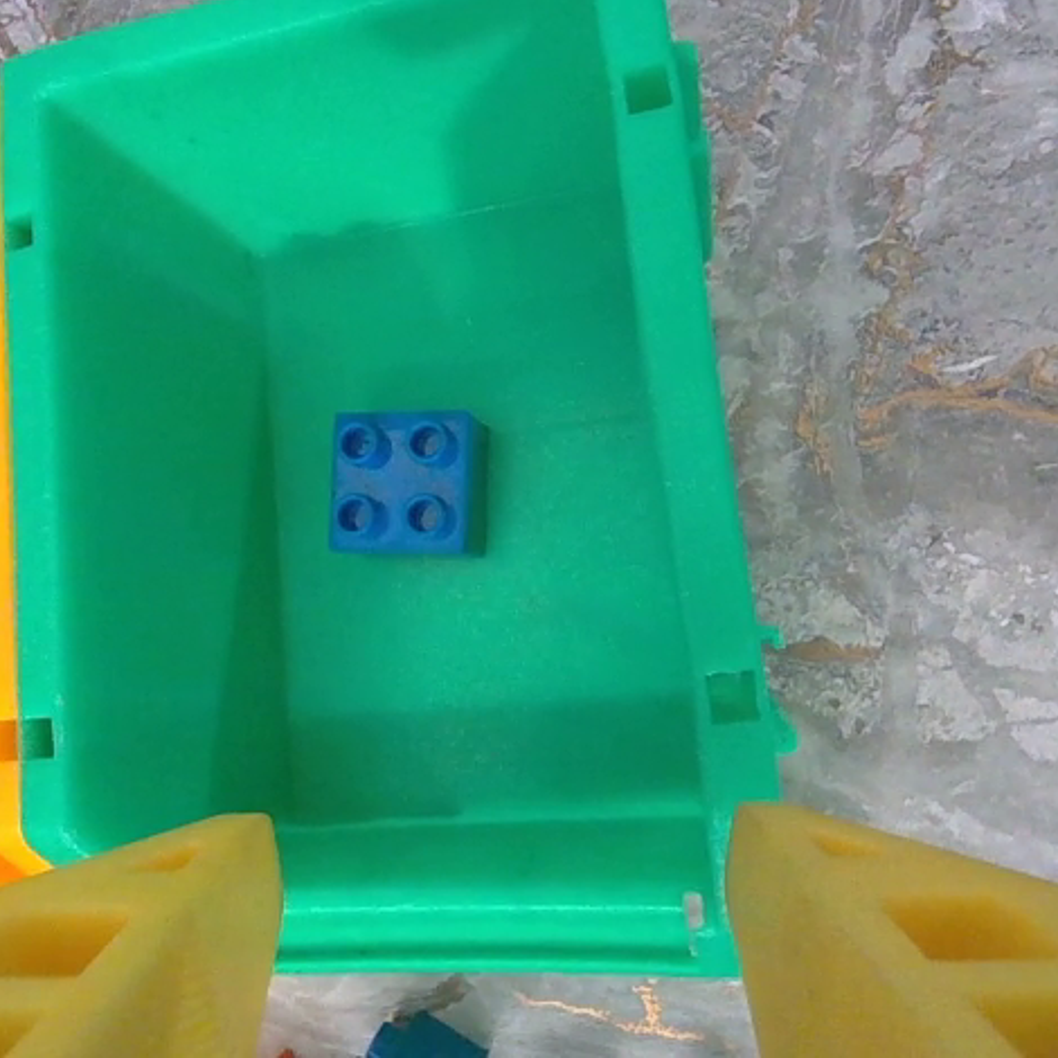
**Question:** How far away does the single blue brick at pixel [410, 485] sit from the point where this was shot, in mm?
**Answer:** It's 193 millimeters away.

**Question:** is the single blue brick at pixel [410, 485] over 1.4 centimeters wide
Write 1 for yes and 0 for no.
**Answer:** 1

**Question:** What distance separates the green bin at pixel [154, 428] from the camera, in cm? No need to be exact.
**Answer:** The green bin at pixel [154, 428] sits about 18 centimeters away.

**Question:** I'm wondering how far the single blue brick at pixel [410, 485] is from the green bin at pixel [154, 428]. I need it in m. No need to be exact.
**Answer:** About 0.05 meters, straight-line.

